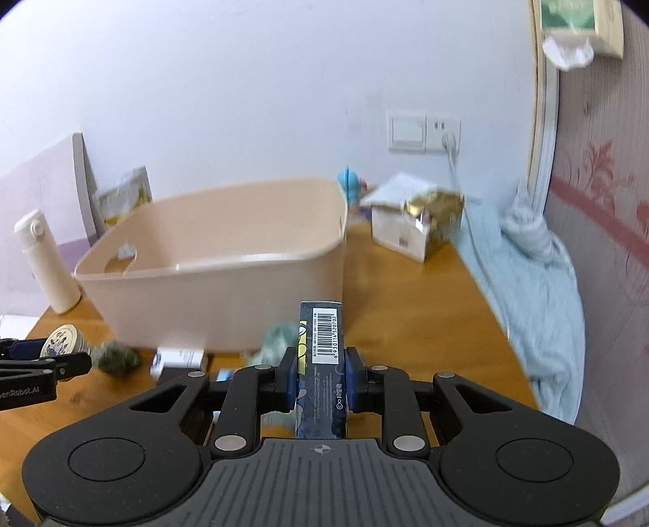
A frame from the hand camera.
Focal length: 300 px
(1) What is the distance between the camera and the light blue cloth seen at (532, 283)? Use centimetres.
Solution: 45.4
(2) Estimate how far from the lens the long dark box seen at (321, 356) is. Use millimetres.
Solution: 125
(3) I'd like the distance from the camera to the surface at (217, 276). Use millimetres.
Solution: 223
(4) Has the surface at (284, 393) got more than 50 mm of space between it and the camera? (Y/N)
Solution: Y.
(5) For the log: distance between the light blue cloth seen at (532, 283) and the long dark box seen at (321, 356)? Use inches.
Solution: 19.8
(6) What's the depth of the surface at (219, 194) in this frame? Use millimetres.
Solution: 388
